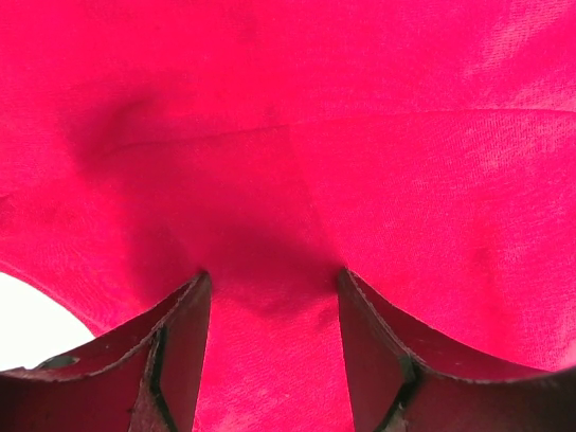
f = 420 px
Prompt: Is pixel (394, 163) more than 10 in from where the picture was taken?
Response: no

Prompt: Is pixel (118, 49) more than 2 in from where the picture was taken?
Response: yes

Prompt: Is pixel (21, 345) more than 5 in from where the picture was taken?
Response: yes

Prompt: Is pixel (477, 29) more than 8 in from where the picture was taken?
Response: no

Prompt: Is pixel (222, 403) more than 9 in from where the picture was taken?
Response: no

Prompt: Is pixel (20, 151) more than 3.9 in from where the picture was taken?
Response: yes

